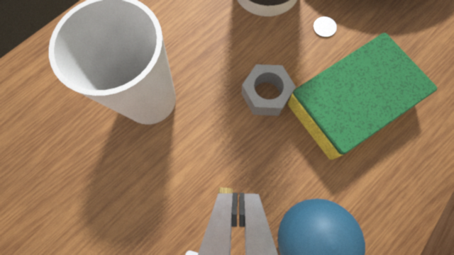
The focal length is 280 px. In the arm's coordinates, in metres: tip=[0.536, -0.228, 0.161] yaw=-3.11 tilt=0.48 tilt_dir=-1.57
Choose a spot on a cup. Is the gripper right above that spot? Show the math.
Cup: pixel (115, 58)
Where the gripper would land: (236, 201)
Gap right in the image ≈ -0.096 m
Gap up in the image ≈ 0.107 m
Image right, in the arm's axes = (cos(yaw), sin(yaw)) = (cos(-3.11), sin(-3.11)) = (-1.000, -0.032)
Image up, in the arm's axes = (-sin(yaw), cos(yaw)) = (0.032, -1.000)
Move = gap right × image right + gap up × image up = -0.096 × (-1.000, -0.032) + 0.107 × (0.032, -1.000) = (0.099, -0.104) m
New position = tip + move = (0.536, -0.228) + (0.099, -0.104) = (0.635, -0.332) m
Length of the move = √(0.099² + (-0.104)²) = 0.144 m
Lined up (within 0.02 m)? 0.144 ≥ 0.02, so no
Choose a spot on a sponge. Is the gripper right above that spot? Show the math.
Sponge: pixel (360, 95)
Where the gripper would land: (236, 201)
Gap right in the image ≈ 0.096 m
Gap up in the image ≈ 0.081 m
Image right, in the arm's axes = (cos(yaw), sin(yaw)) = (cos(-3.11), sin(-3.11)) = (-1.000, -0.032)
Image up, in the arm's axes = (-sin(yaw), cos(yaw)) = (0.032, -1.000)
Move = gap right × image right + gap up × image up = 0.096 × (-1.000, -0.032) + 0.081 × (0.032, -1.000) = (-0.093, -0.084) m
New position = tip + move = (0.536, -0.228) + (-0.093, -0.084) = (0.443, -0.312) m
Length of the move = √((-0.093)² + (-0.084)²) = 0.125 m
Lined up (within 0.02 m)? 0.125 ≥ 0.02, so no
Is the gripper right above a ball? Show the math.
Ball: pixel (320, 230)
Where the gripper would land: (236, 201)
Gap right in the image ≈ 0.051 m
Gap up in the image ≈ -0.017 m
Image right, in the arm's axes = (cos(yaw), sin(yaw)) = (cos(-3.11), sin(-3.11)) = (-1.000, -0.032)
Image up, in the arm's axes = (-sin(yaw), cos(yaw)) = (0.032, -1.000)
Move = gap right × image right + gap up × image up = 0.051 × (-1.000, -0.032) + (-0.017) × (0.032, -1.000) = (-0.052, 0.015) m
New position = tip + move = (0.536, -0.228) + (-0.052, 0.015) = (0.484, -0.213) m
Length of the move = √((-0.052)² + 0.015²) = 0.054 m
Lined up (within 0.02 m)? 0.054 ≥ 0.02, so no
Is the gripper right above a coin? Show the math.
Coin: pixel (324, 27)
Where the gripper would land: (236, 201)
Gap right in the image ≈ 0.083 m
Gap up in the image ≈ 0.163 m
Image right, in the arm's axes = (cos(yaw), sin(yaw)) = (cos(-3.11), sin(-3.11)) = (-1.000, -0.032)
Image up, in the arm's axes = (-sin(yaw), cos(yaw)) = (0.032, -1.000)
Move = gap right × image right + gap up × image up = 0.083 × (-1.000, -0.032) + 0.163 × (0.032, -1.000) = (-0.078, -0.166) m
New position = tip + move = (0.536, -0.228) + (-0.078, -0.166) = (0.458, -0.394) m
Length of the move = √((-0.078)² + (-0.166)²) = 0.183 m
Lined up (within 0.02 m)? 0.183 ≥ 0.02, so no
